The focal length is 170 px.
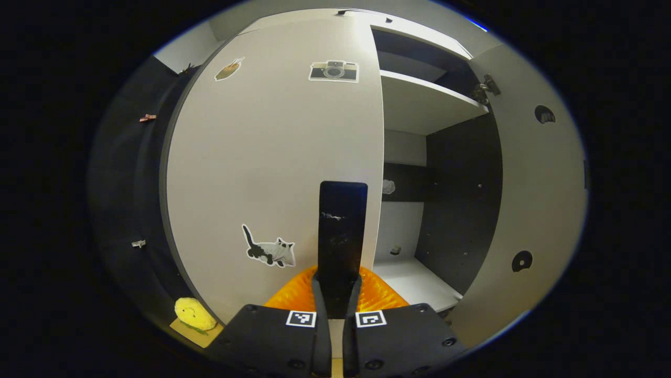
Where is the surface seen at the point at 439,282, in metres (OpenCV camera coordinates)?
(0.255, 0.252, 0.294)

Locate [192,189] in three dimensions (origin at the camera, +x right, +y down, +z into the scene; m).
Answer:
(-0.147, -0.003, 0.128)

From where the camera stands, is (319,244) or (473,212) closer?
(319,244)

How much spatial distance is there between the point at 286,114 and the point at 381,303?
0.173m

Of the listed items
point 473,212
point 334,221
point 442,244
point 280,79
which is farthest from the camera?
point 442,244

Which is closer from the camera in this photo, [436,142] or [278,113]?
[278,113]

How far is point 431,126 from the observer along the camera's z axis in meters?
0.353

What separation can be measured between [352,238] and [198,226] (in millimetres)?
160

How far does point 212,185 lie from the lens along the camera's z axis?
0.425 feet

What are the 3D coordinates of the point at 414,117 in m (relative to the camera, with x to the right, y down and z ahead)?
(0.185, -0.194, 0.321)

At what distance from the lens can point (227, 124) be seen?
0.126 m

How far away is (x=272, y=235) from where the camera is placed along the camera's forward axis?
13.7 centimetres

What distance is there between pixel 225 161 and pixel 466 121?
0.436m

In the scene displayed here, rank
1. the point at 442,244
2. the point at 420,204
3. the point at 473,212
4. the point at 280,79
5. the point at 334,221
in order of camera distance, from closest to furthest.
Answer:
1. the point at 334,221
2. the point at 280,79
3. the point at 473,212
4. the point at 442,244
5. the point at 420,204

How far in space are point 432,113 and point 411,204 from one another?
30.2 centimetres

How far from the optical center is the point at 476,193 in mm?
248

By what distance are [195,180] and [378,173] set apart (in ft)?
0.587

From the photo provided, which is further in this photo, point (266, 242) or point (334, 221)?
point (266, 242)

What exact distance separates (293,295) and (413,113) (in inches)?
15.44

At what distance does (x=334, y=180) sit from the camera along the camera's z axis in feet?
0.443

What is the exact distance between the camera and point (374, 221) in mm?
138

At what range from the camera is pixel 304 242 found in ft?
0.455

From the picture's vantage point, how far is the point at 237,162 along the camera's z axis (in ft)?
0.425
